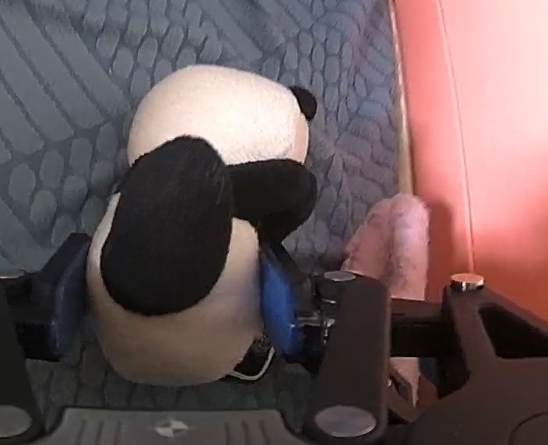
**Question:** Quick one: depth of the surface at x=133, y=204 (mm)? Just the number.
**Answer:** 127

**Question:** In terms of distance from the camera, does the surface at x=227, y=355 exceed the surface at x=25, y=308? Answer yes or no.
**Answer:** yes

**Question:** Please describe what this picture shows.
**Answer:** A black and white panda plush sits between the jaws of a gripper on patterned grey-blue fabric, with a fuzzy pink object and a smooth salmon-coloured surface to the right.

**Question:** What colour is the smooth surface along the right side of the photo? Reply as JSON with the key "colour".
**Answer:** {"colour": "salmon pink"}

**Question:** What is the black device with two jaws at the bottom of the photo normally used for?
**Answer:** It is used for gripping objects so they can be picked up and moved.

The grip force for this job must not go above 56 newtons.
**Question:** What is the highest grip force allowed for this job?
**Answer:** The highest grip force allowed is 56 newtons.

**Question:** Tell me how far into the scene the small panda plush at x=175, y=245 sits, measured from the camera. (in mm) Just the number.
**Answer:** 127

